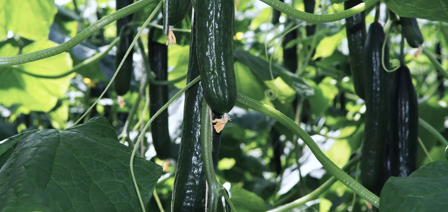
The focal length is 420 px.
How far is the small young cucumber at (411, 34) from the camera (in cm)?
102.8
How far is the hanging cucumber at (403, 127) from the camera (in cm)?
101.1
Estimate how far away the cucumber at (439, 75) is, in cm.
260.4
